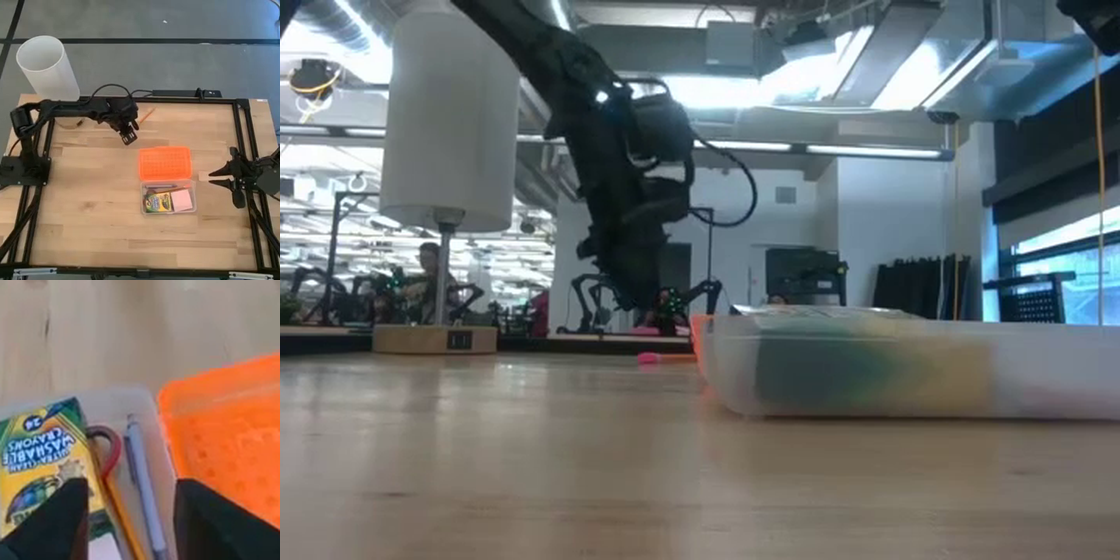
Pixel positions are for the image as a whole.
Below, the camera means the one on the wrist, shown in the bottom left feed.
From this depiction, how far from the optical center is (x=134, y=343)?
1.617 feet

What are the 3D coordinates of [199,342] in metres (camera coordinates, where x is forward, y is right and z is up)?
(0.493, 0.054, 0.074)

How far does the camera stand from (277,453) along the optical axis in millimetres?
409

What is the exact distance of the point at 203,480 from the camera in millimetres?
391

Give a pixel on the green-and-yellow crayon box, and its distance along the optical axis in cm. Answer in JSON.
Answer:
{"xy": [37, 463], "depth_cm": 34.9}

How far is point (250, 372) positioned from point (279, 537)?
366 millimetres

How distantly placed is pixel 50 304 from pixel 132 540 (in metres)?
0.284

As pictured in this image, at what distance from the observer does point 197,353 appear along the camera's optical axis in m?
0.483

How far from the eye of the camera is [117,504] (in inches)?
14.65

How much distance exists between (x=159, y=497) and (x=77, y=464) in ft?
0.242

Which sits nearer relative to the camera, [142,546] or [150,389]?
[142,546]

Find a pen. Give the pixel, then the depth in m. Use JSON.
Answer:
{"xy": [150, 519], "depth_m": 0.363}

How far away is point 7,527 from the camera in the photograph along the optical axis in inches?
12.78

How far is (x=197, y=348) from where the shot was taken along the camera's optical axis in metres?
0.488

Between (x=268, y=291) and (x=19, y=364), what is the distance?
267mm

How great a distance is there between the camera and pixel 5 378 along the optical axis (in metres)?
0.461

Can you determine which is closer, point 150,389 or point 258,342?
point 150,389

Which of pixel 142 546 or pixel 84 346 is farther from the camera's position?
pixel 84 346

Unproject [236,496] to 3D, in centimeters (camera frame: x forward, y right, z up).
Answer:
(38.3, 7.0, -5.6)
